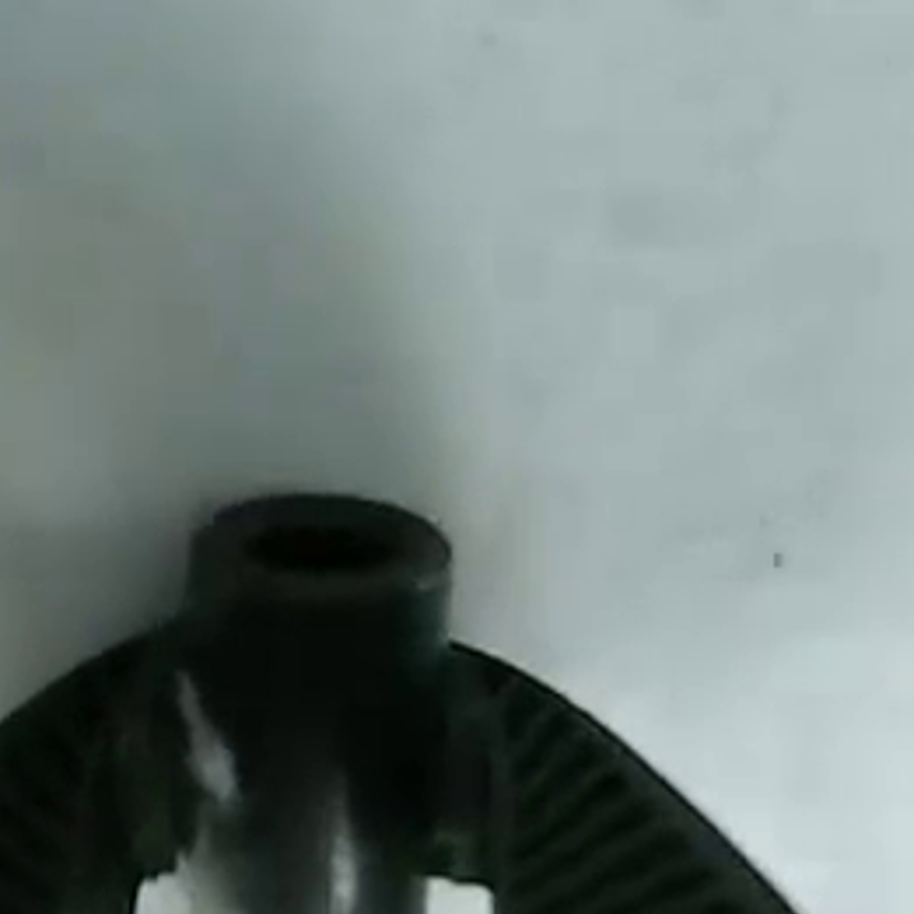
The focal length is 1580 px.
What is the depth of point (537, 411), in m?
0.114
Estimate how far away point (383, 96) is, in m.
0.105
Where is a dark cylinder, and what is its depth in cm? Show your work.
Pixel: (313, 628)
Edge pixels: (181, 754), (444, 761)
Size in pixels = √((444 − 181)² + (761 − 754)²) = 263 px
Actual size ≈ 1.8 cm
Depth = focal length × actual size / size in pixels = 1580 × 1.8 / 263 = 10.8 cm
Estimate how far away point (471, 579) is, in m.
0.116
